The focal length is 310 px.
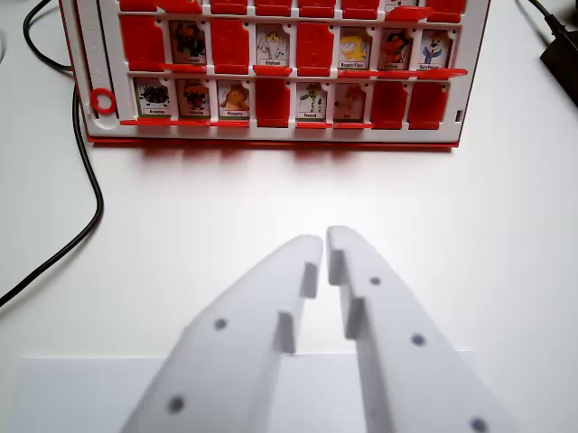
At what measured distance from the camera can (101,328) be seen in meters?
0.204

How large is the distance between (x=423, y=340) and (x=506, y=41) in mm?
413

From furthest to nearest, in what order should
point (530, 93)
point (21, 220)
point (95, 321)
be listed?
point (530, 93)
point (21, 220)
point (95, 321)

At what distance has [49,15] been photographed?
1.057ft

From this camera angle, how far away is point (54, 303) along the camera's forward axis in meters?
0.209

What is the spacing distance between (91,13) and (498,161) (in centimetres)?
33.9

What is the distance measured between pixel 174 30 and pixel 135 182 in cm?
11.9

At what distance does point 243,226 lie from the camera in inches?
9.43

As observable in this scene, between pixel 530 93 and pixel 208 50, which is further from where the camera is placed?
pixel 530 93

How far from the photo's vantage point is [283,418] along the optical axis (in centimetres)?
18.7

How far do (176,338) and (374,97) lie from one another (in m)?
0.229

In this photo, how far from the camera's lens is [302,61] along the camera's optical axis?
0.785ft

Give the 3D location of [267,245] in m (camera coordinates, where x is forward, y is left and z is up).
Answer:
(0.234, 0.019, -0.029)

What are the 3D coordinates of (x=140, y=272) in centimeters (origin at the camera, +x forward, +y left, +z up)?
(22.1, 10.7, -4.6)

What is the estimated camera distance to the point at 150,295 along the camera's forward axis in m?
0.215

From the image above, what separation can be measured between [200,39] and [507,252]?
28.2 cm

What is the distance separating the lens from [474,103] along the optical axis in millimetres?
305

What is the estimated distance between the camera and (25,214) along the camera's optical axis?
23.4cm

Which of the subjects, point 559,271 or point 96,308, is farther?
point 559,271

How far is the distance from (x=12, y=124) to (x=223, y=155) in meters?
0.183

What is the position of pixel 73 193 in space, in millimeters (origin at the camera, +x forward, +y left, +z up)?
(243, 169, 11)

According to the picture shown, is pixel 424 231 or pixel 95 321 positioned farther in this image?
pixel 424 231

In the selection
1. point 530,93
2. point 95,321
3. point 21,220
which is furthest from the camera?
point 530,93
